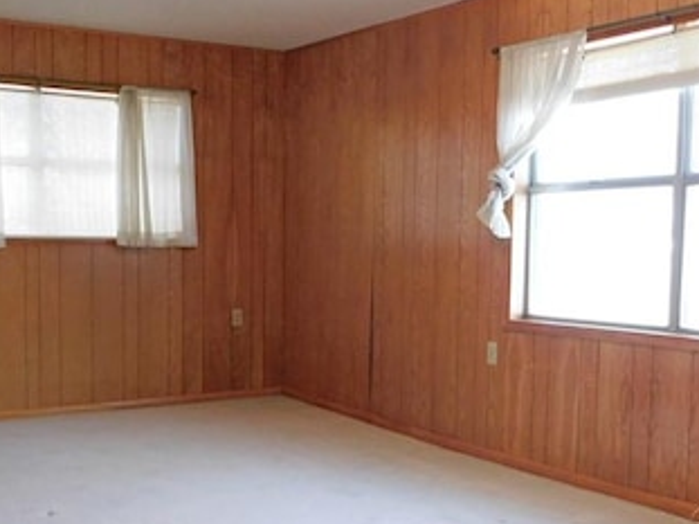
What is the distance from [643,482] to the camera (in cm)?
402

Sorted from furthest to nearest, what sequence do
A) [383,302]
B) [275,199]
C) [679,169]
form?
[275,199], [383,302], [679,169]

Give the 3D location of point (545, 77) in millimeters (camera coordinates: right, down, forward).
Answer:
(896, -840, 4458)

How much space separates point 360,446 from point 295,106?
8.38 ft

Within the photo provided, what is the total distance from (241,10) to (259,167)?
1467 mm

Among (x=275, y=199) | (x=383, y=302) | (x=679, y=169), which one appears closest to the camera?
(x=679, y=169)

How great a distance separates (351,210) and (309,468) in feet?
6.32

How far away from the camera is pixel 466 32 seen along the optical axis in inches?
197

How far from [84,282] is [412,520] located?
309 centimetres

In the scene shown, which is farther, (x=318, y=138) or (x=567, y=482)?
(x=318, y=138)

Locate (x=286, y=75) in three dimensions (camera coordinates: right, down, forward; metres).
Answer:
(-0.43, -1.27, 6.68)

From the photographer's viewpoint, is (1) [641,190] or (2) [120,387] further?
(2) [120,387]

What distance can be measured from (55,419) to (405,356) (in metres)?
2.15

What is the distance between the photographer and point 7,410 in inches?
227

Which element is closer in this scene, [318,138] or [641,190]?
[641,190]

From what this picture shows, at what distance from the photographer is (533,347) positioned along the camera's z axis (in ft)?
15.1

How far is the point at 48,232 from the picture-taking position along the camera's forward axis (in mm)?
5883

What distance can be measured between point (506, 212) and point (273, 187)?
95.1 inches

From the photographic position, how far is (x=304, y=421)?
18.9 feet

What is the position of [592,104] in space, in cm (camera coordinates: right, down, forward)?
(108, -69, 431)

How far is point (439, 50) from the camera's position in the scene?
5.20 meters

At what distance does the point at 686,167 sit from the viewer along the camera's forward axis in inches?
155

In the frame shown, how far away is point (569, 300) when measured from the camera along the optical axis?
14.8ft
